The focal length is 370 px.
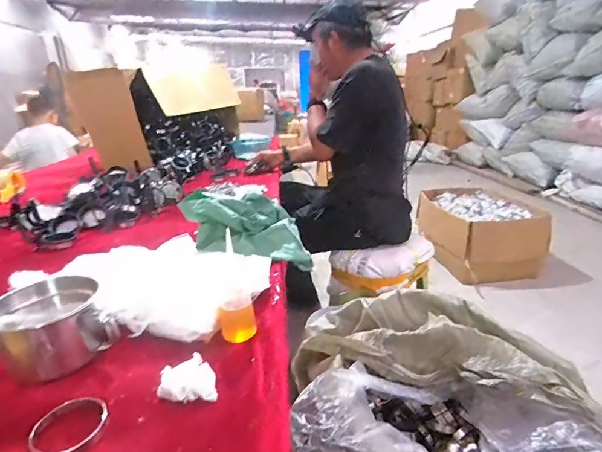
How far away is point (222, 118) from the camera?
2250 mm

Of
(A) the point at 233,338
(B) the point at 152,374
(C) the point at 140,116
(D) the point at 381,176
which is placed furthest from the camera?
(C) the point at 140,116

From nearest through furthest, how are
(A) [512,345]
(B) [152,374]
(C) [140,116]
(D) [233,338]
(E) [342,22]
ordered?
1. (B) [152,374]
2. (D) [233,338]
3. (A) [512,345]
4. (E) [342,22]
5. (C) [140,116]

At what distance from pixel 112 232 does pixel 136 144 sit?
2.513 ft

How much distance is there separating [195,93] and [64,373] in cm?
196.4

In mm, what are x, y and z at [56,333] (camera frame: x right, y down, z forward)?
(-312, 137, 470)

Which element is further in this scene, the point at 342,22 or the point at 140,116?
the point at 140,116

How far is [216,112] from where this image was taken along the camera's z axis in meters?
2.237

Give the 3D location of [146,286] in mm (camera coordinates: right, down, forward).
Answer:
(-261, 102, 621)

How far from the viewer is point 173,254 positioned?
0.745 meters

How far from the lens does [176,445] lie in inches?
14.68

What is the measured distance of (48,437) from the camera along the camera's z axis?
0.382m

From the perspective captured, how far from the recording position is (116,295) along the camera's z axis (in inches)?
23.32

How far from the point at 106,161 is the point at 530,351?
166.5 cm

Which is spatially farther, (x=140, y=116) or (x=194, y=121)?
(x=194, y=121)

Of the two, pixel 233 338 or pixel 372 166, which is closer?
pixel 233 338

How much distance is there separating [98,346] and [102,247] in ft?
1.565

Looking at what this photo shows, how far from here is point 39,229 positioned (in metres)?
0.935

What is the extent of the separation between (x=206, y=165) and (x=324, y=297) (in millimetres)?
927

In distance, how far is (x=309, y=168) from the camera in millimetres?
1612

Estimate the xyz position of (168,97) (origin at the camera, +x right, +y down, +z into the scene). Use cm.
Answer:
(-75.9, -73.5, 210.4)

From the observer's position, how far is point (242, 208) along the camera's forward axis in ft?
2.518

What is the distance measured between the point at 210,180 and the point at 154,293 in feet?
3.108
